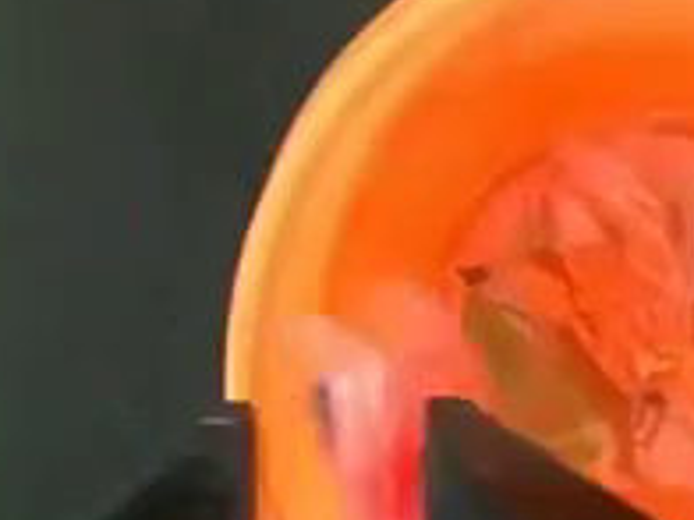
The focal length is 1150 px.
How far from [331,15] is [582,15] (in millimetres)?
109

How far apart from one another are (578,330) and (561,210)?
2.9 centimetres

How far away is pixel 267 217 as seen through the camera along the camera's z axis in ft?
0.592

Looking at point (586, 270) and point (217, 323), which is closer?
point (586, 270)

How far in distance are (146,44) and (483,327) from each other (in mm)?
116

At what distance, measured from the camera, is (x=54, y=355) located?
31.2 centimetres

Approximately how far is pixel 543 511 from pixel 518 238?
20.4 cm

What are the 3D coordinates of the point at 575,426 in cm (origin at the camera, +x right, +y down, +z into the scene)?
(5.3, 4.0, 28.0)

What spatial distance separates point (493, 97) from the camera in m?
0.234

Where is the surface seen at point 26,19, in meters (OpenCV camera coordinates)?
(-0.089, -0.067, 0.312)

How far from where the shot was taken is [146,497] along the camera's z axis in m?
0.082

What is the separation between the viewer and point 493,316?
0.927 ft

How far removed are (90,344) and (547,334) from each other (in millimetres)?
121

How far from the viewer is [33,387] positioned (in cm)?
31.3

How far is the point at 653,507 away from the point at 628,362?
0.035 meters

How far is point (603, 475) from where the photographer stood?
11.01 inches

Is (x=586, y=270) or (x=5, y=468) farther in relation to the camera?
(x=5, y=468)

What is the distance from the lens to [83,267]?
31.0 centimetres

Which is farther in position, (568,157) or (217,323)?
(217,323)

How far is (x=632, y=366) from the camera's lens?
0.279m

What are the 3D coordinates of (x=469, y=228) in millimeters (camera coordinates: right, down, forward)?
(29, -8, 282)
